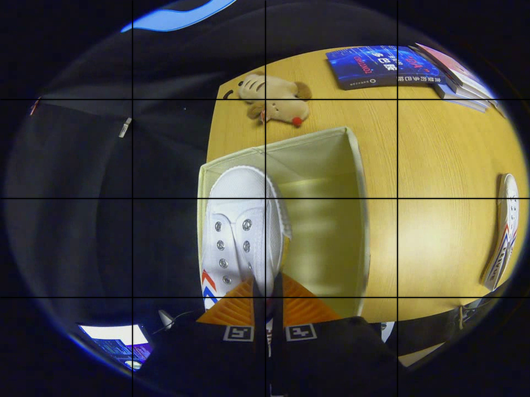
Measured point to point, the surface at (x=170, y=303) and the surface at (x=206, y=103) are 1.23 metres apart.
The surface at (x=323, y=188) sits 0.32 metres from the camera.
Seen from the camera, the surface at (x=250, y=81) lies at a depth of 0.40 metres.
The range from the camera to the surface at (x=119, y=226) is 0.62 metres.
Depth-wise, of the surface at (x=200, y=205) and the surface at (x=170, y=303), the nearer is the surface at (x=200, y=205).
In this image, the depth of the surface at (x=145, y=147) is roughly 0.76 metres.
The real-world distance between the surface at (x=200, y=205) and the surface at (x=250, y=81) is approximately 0.42 metres.
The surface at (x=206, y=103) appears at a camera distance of 0.80 metres.
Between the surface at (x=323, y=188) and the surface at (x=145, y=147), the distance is 0.89 metres.
